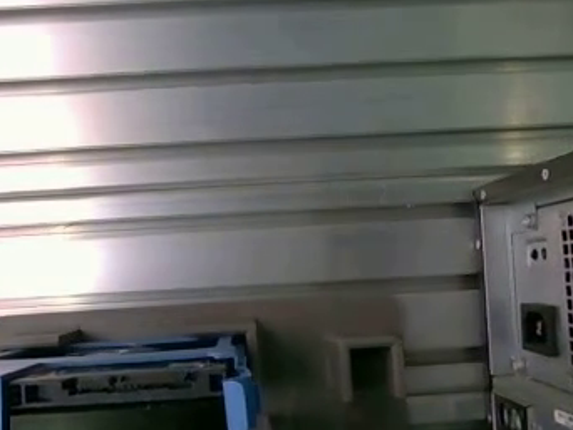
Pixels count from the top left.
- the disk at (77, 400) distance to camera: 7.7 in.
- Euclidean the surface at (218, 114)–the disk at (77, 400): 8.1 in.
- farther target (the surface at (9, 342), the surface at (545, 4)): The surface at (545, 4).
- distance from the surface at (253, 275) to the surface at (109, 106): 4.8 in.
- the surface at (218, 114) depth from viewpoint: 14.4 in.
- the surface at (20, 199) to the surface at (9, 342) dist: 3.0 in.
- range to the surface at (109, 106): 14.2 in.
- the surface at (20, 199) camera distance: 13.9 in.
